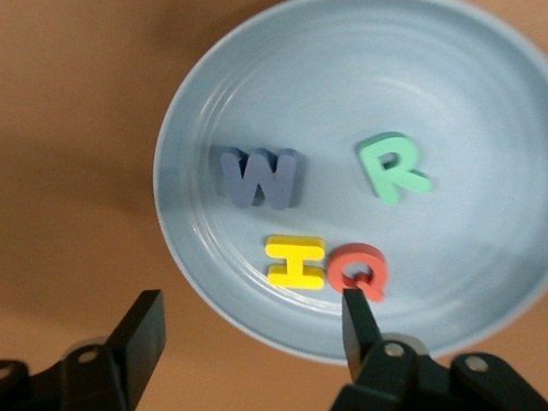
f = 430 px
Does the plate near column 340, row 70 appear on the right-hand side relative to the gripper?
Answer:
yes
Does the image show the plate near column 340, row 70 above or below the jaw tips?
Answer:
above
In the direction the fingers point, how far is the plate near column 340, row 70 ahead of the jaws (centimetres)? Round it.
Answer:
4 cm
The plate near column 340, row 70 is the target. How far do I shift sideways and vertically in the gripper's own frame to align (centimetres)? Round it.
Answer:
right: 4 cm, up: 9 cm
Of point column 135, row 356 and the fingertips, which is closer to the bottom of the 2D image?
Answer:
point column 135, row 356
